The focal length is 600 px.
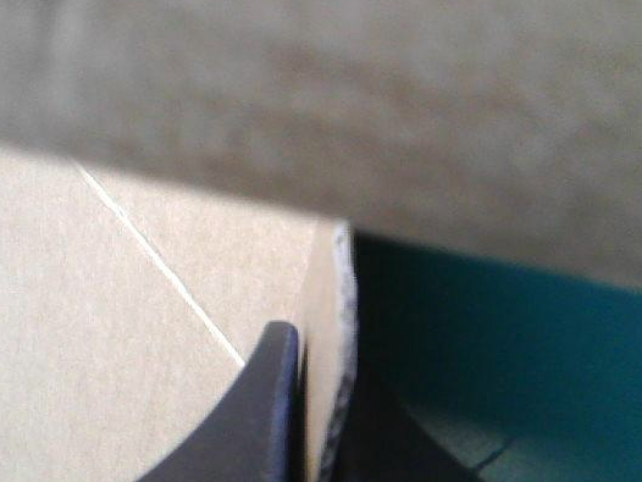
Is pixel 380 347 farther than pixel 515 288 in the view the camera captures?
Yes

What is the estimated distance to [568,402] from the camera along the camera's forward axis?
0.13 meters

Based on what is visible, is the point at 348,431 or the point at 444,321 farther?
the point at 444,321

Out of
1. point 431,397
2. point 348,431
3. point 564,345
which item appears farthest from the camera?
point 431,397

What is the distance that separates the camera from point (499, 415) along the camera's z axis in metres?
0.14

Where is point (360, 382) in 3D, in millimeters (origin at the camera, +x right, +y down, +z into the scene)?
(6, 22, 95)

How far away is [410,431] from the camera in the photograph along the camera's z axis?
0.08 metres

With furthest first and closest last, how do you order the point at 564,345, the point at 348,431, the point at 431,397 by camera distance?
1. the point at 431,397
2. the point at 564,345
3. the point at 348,431

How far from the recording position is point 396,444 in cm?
7.9

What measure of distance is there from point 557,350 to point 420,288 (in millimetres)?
33

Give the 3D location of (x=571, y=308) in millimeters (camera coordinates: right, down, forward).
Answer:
(50, 13, 124)

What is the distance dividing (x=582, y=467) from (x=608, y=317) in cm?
3.1

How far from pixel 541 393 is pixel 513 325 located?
0.01 metres

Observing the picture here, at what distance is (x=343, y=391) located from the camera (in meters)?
0.08

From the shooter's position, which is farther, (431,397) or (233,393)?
(431,397)

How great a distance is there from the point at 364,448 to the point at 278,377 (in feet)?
0.07

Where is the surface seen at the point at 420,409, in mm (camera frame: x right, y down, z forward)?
(24, 41, 151)

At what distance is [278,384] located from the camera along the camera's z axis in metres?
0.09

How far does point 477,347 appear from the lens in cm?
13.9

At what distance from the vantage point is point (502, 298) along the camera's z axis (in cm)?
13.4

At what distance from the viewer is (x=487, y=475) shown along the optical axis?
0.14m

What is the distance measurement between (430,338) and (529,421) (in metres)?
0.03
